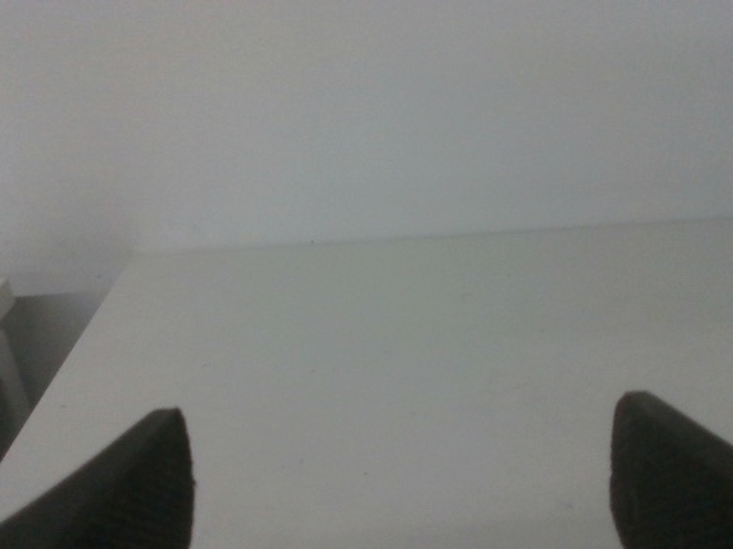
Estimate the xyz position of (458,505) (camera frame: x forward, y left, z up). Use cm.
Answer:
(35.1, -4.7, -11.8)

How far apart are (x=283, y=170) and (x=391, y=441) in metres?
0.32

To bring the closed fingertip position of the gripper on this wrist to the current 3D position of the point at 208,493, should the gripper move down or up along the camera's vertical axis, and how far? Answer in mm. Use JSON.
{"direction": "down", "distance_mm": 89}

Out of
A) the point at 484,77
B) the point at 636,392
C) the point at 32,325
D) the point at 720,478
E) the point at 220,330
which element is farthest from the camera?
the point at 32,325

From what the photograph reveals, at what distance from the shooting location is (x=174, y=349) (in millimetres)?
513

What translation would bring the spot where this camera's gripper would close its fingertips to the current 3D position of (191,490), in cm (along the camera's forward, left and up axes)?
(0.1, 3.8, -0.8)

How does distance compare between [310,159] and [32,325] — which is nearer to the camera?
[310,159]

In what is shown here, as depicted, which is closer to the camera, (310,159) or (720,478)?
(720,478)

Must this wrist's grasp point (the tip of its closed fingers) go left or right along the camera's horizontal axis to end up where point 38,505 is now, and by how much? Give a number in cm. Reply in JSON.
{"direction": "left", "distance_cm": 4.9}

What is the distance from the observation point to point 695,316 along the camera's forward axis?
497 mm

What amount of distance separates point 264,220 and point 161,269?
0.10 metres

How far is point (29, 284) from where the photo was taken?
2.259ft

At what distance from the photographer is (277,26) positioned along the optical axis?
58.3 centimetres

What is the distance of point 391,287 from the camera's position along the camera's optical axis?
0.58 metres

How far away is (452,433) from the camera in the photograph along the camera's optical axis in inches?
15.79

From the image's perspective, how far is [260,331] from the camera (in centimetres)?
52.7

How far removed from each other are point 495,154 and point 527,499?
1.184 feet

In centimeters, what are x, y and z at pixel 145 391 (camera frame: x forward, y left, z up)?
(46.7, 14.7, -7.8)

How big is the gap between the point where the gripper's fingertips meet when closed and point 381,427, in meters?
0.30

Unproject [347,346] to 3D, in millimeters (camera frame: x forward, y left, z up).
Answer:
(496, 14, -52)

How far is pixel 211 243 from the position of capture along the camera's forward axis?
2.196 ft

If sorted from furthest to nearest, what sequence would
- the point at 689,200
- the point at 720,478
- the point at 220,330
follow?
the point at 689,200 → the point at 220,330 → the point at 720,478

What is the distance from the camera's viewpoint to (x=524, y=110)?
24.11 inches

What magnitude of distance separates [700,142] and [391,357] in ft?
1.21

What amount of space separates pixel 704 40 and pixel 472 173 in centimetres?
22.5

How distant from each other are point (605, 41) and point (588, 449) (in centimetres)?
37.0

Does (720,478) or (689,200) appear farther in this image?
(689,200)
